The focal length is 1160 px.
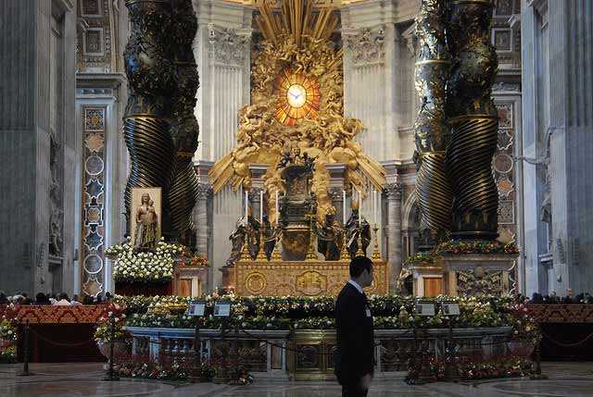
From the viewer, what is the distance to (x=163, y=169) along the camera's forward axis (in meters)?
16.0

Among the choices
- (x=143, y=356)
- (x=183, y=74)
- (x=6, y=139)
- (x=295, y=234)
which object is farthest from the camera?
(x=295, y=234)

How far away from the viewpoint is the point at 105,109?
117ft

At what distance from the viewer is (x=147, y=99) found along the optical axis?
16.0m

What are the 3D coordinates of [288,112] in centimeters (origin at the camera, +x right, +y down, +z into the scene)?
(-29, -314, 4222)

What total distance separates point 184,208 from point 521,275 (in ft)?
56.9

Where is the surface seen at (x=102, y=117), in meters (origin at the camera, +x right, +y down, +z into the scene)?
(-6.02, -2.50, 35.88)

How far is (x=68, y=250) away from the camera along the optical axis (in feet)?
95.0

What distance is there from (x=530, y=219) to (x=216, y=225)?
1305 cm

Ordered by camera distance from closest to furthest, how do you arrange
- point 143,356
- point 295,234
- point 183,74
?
1. point 143,356
2. point 183,74
3. point 295,234

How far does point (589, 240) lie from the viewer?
965 inches

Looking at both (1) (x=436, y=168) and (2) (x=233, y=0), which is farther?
(2) (x=233, y=0)

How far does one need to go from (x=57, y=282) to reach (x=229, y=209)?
11957 mm

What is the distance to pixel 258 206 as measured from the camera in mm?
39844

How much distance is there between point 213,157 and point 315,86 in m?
5.16

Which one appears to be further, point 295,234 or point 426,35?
point 295,234

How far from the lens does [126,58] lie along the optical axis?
52.6 ft

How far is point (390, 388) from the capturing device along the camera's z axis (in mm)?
12492

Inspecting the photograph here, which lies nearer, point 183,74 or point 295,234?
point 183,74

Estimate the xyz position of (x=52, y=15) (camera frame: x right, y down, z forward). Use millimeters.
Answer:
(-6222, -4675, 29500)

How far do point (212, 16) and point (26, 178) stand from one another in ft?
55.9

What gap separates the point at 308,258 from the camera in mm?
26594

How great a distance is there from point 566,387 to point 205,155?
1101 inches
